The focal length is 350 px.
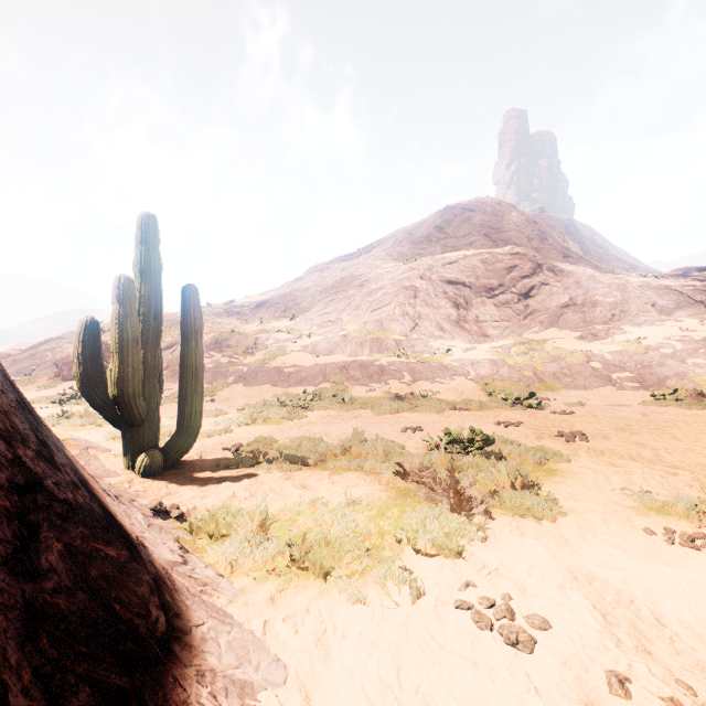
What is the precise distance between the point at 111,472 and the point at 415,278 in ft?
80.6

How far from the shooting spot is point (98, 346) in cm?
530

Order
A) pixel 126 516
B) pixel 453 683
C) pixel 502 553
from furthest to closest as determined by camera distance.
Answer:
pixel 502 553, pixel 126 516, pixel 453 683

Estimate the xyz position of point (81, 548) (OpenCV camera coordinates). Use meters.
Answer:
(-1.27, 0.91, 1.65)

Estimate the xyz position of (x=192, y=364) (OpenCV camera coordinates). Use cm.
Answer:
(-258, 19, 567)

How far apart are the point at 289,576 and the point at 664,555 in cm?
331

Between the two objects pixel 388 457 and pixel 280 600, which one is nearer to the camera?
pixel 280 600

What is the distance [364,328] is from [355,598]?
21005 mm

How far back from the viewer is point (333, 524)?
3.37 meters

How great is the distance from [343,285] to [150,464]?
103 ft

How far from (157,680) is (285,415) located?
992cm

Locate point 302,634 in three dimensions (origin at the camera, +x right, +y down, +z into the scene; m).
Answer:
(-0.31, 1.74, 2.18)

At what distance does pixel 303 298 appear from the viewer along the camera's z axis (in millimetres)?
37219

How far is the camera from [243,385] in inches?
744

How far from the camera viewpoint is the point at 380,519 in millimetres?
3570

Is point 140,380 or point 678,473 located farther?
point 678,473

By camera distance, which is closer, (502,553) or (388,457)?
(502,553)

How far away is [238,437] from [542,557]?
6.81 meters

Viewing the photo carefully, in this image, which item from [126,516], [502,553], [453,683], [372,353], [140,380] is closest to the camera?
[453,683]

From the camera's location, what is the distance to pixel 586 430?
8.34m

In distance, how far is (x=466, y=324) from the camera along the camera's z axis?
23.8 m

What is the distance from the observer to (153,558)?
227 centimetres

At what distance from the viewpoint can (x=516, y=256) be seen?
1053 inches
